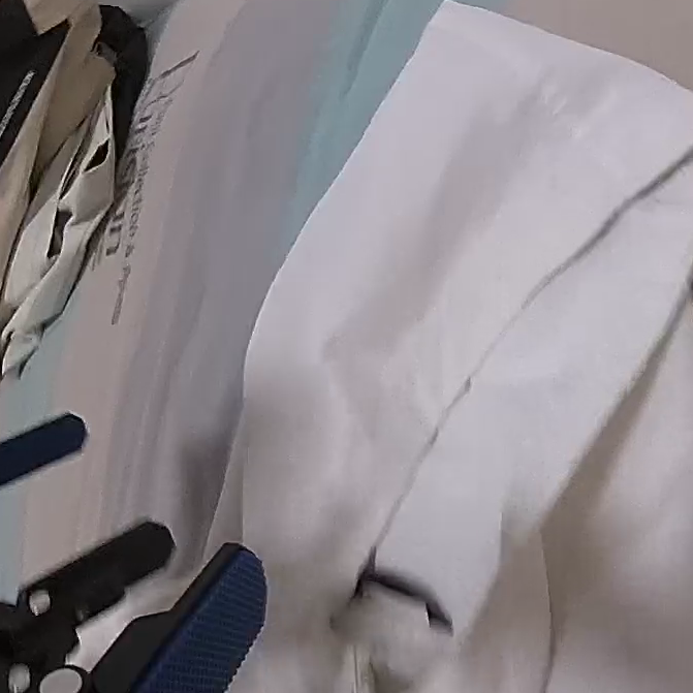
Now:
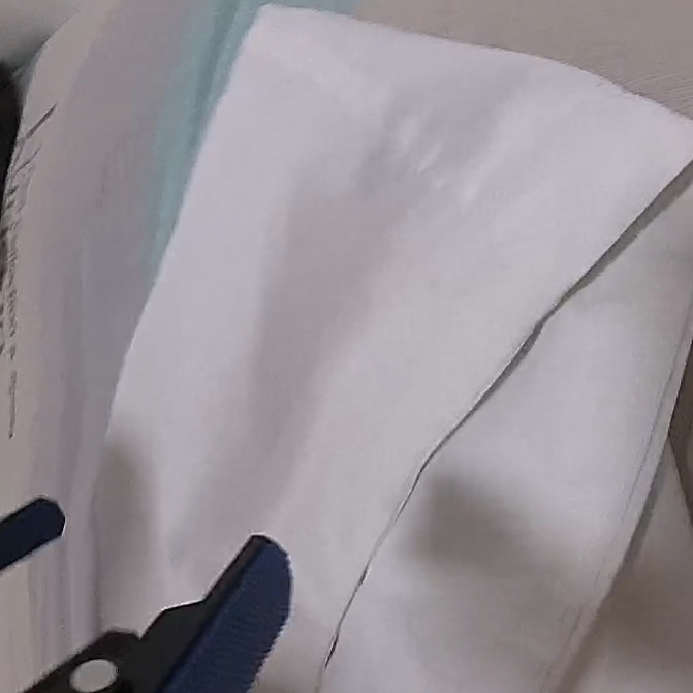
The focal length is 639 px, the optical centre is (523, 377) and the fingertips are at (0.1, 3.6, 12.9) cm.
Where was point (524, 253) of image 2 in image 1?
[609, 169]
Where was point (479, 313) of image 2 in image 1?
[578, 205]
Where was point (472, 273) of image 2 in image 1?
[576, 180]
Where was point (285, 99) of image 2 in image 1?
[467, 60]
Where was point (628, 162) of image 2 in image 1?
[676, 124]
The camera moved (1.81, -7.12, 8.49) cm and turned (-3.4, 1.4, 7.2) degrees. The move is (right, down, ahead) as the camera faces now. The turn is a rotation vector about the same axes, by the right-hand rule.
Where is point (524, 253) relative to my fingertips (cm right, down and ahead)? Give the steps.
In image 1: (609, 169)
Lens distortion: too large to triangulate
Estimated depth: about 16.2 cm
Right of the camera = (x - centre x) * depth / focal length = (524 - 523) * 16.2 / 639 = 0.0 cm
Down from the camera = (y - centre y) * depth / focal length = (253 - 377) * 16.2 / 639 = -3.1 cm
Offset = (right, down, depth) - fingertips = (0.0, -3.1, 16.2) - (0.1, 3.6, 12.9) = (-0.1, -6.7, 3.3) cm
Would closing now pinch that exact spot? no
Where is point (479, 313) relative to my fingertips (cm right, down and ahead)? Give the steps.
In image 1: (578, 205)
Lens distortion: small
Corrected for the turn = (578, 205) rotated by (3.4, -1.4, -7.2) degrees = (538, 159)
Parallax in y = 159 - 313 = -154 px
Pixels from centre = 159 - 377 = -218 px
Depth = (focal length * move down - pixels from centre * move ahead) / parallax = (639 * (-7.12) - (-218) * 8.49) / (-154) = (-4549.68 - (-1850.82)) / (-154) = -2698.86 / (-154) = 17.5 cm
Right of the camera = (x - centre x) * depth / focal length = (479 - 523) * 17.5 / 639 = -1.2 cm
Down from the camera = (y - centre y) * depth / focal length = (313 - 377) * 17.5 / 639 = -1.8 cm
Offset = (right, down, depth) - fingertips = (-1.2, -1.8, 17.5) - (0.1, 3.6, 12.9) = (-1.3, -5.4, 4.6) cm
Would closing now pinch that exact spot? no
